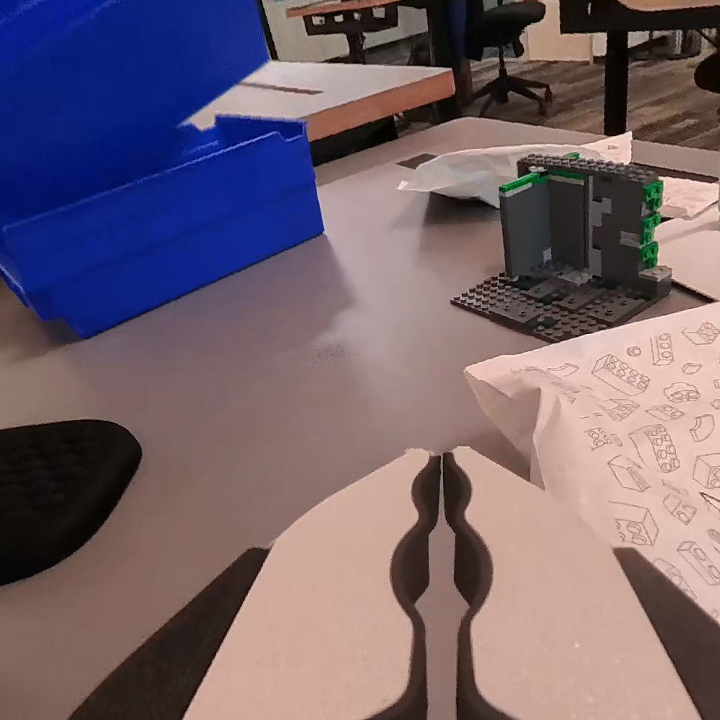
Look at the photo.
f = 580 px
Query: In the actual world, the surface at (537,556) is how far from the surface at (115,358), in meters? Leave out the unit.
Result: 0.496
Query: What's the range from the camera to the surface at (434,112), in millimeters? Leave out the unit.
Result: 4278
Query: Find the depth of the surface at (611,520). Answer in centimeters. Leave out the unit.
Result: 17.5
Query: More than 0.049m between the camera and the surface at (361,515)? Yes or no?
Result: yes
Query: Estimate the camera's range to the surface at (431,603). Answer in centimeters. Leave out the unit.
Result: 22.7
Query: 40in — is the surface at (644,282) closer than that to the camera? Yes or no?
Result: yes
